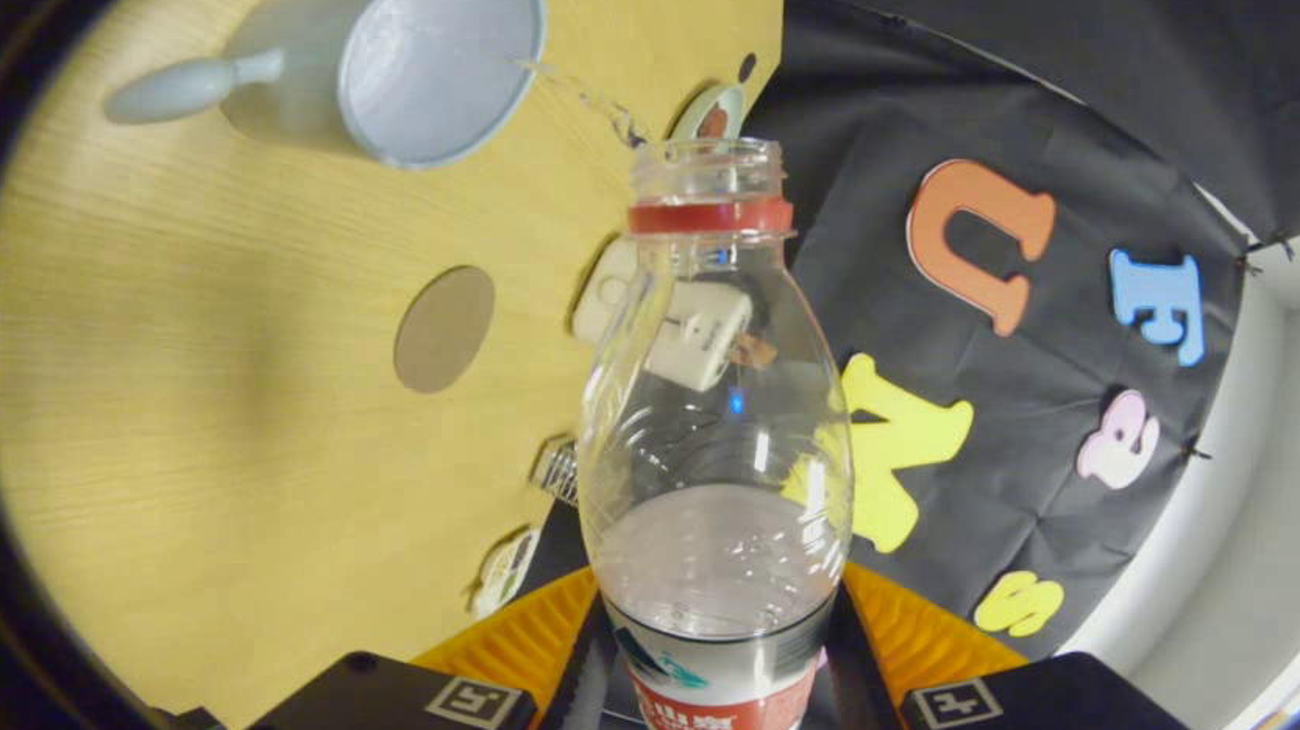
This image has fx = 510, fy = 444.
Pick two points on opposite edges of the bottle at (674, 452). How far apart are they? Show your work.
Actual size ≈ 5.6 cm
Edge pixels: (577, 455), (849, 448)
Size in the image = sqrt((849 - 577)^2 + (455 - 448)^2) = 272 px
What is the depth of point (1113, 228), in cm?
85.9
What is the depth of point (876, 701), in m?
0.074
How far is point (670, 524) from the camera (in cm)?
9.7
